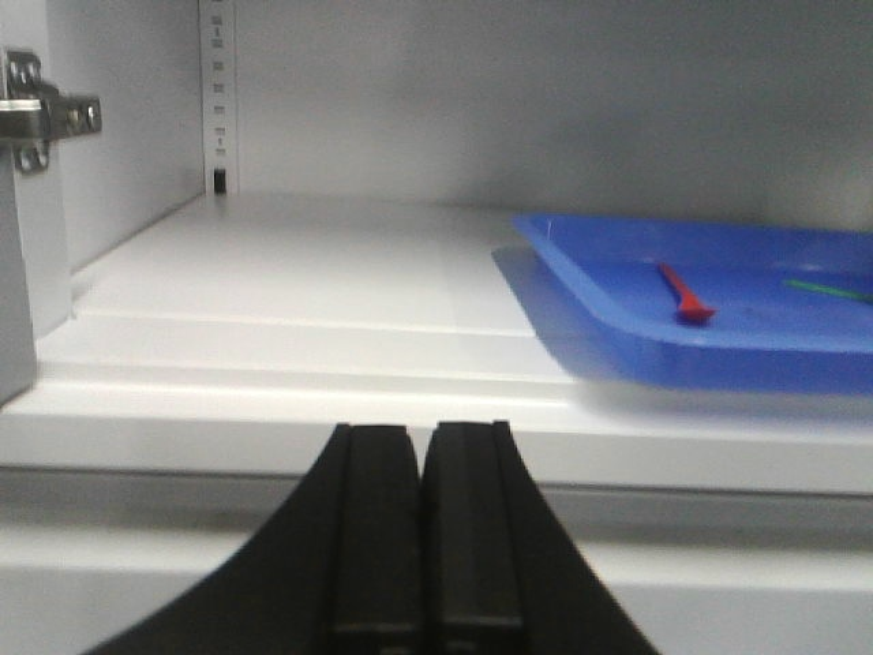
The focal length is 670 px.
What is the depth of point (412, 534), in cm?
8.5
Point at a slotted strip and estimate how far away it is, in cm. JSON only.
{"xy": [217, 94], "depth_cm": 62.0}
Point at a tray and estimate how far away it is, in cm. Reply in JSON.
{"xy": [711, 350], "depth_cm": 24.8}
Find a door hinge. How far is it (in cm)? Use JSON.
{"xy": [33, 115], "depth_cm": 23.2}
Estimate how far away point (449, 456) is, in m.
0.102
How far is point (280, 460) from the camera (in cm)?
25.0
